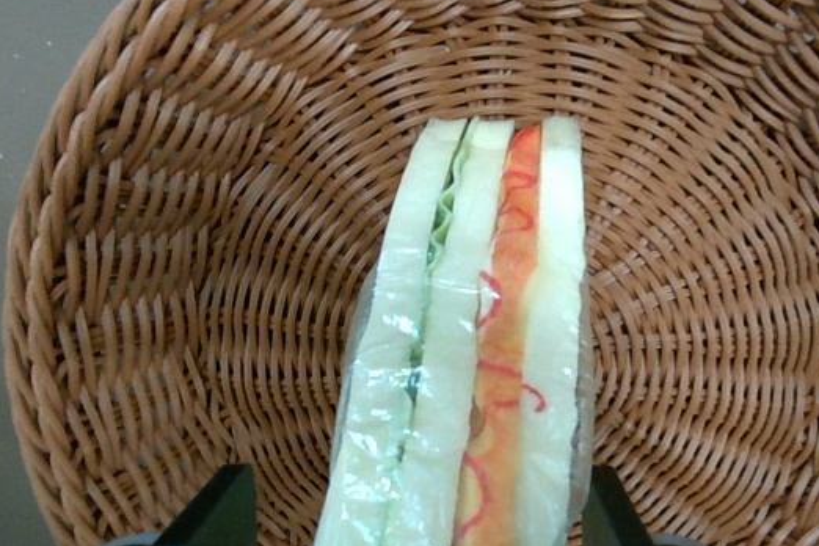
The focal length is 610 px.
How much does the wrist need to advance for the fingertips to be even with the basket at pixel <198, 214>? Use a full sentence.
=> The along-axis distance from the fingertips to the basket at pixel <198, 214> works out to 4.9 centimetres.
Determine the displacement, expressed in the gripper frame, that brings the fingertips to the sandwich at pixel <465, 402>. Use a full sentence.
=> In the end effector's own frame, reaching the sandwich at pixel <465, 402> takes a move of 1.1 centimetres to the right, 3.2 centimetres up and 2.7 centimetres back.
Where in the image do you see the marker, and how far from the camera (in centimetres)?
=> I'd need a view that shows the marker, and this one doesn't.
